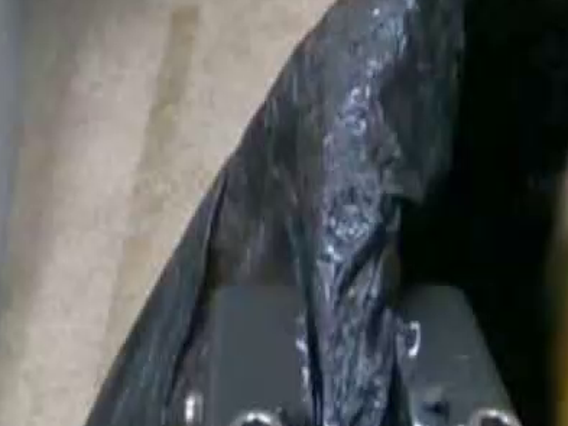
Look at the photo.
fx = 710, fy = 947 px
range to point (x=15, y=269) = 76 centimetres
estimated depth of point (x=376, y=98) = 12 centimetres
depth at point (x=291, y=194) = 13 centimetres
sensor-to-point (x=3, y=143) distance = 82 centimetres
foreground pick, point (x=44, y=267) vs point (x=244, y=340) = point (x=244, y=340)
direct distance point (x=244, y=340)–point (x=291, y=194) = 3 centimetres
